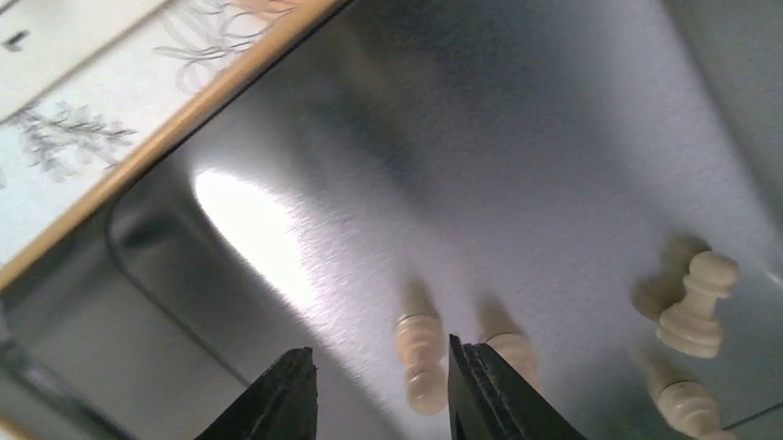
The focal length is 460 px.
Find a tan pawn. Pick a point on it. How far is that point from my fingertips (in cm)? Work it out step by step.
Where the fingertips would meet: at (392, 372), depth ≈ 9.5 cm
Tan pawn: at (689, 332), depth ≈ 13.7 cm
Forward = object depth − fingertip depth = 13.7 − 9.5 = 4.2 cm
Right of the fingertips ≈ 9.0 cm
Down from the fingertips ≈ 0.3 cm
Distance = √(forward² + right² + down²) = √(4.2² + 9.0² + 0.3²) = 9.9 cm
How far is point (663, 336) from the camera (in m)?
0.144
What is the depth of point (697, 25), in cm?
11.1
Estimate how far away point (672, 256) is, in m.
0.135
